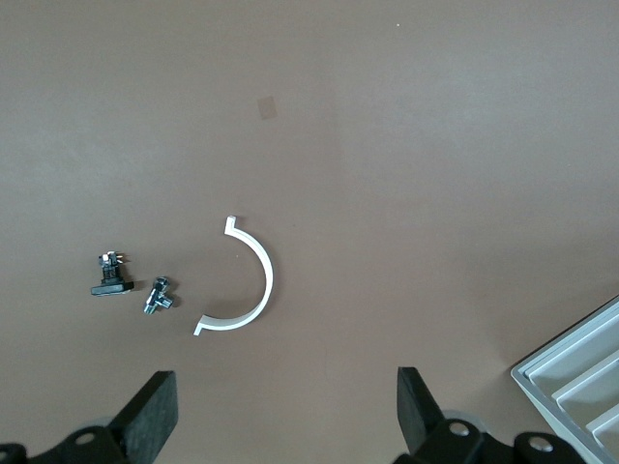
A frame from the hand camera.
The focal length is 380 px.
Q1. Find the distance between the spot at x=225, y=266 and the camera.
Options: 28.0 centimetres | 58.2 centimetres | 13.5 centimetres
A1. 58.2 centimetres

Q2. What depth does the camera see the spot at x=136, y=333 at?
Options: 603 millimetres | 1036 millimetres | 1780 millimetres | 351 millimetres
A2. 603 millimetres

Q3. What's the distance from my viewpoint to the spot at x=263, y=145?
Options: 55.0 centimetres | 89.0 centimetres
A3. 55.0 centimetres

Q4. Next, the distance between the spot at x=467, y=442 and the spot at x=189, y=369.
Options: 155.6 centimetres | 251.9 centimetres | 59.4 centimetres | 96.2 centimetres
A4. 59.4 centimetres

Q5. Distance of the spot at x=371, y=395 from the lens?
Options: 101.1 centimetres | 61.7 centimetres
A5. 61.7 centimetres

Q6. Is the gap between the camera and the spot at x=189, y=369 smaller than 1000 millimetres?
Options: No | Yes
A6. Yes

